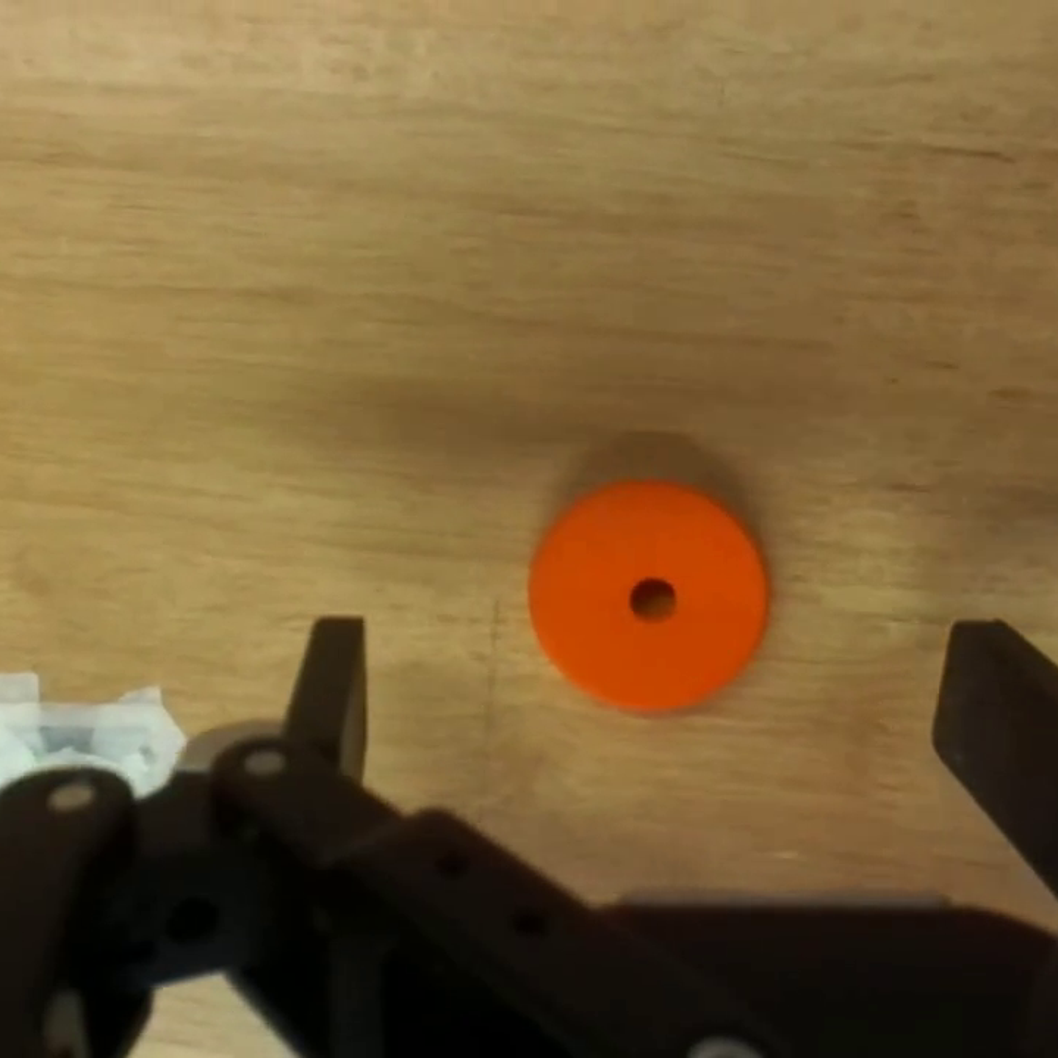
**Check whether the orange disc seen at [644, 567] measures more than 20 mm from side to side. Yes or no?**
Yes.

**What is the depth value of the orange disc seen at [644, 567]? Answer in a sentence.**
The distance from the camera to the orange disc seen at [644, 567] is 0.168 m.

